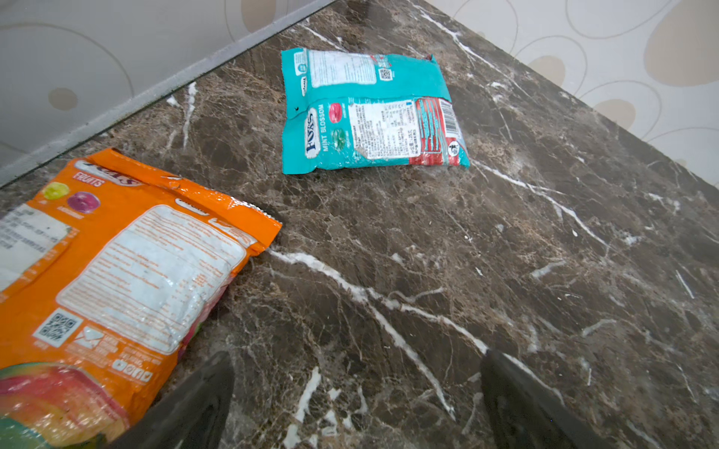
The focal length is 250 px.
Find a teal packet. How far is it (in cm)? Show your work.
Position in the image: (370, 117)
Endpoints: (286, 111), (451, 104)
Apparent size = sqrt((451 - 286)**2 + (111 - 104)**2) = 165 px
Actual size ~ 15.0 cm
Depth = focal length * actual size / apparent size = 250 * 15.0 / 165 = 22.7 cm
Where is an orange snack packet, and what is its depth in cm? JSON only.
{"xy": [117, 272], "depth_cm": 12.4}
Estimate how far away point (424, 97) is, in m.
0.225
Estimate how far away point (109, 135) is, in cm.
18.8
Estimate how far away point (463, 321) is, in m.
0.184
